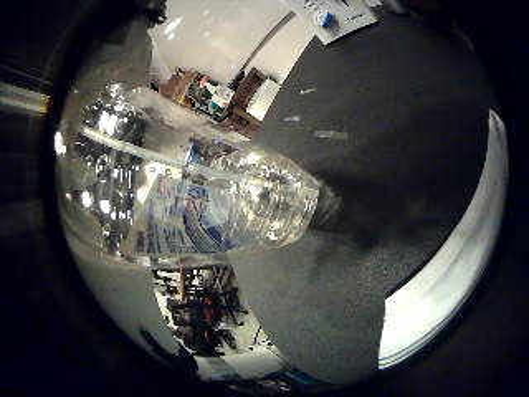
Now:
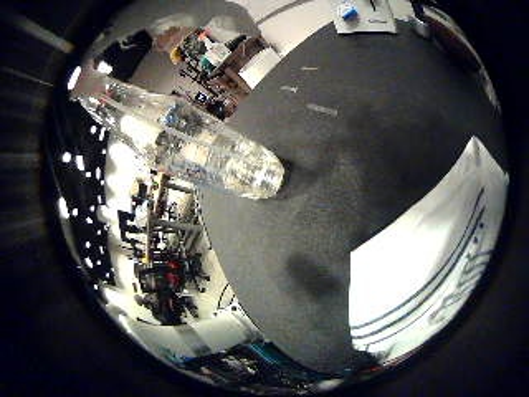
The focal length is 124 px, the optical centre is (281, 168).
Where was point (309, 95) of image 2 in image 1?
[315, 120]
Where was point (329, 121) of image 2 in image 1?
[342, 146]
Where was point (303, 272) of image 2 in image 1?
[337, 313]
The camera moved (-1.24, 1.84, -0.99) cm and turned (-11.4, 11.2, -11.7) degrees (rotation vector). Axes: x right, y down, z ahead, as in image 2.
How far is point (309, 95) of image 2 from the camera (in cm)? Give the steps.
Match in image 1: (315, 120)
Lens distortion: too large to triangulate
Depth ≈ 17.9 cm
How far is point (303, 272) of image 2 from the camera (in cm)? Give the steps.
Match in image 1: (337, 313)
Lens distortion: too large to triangulate
Depth ≈ 10.3 cm
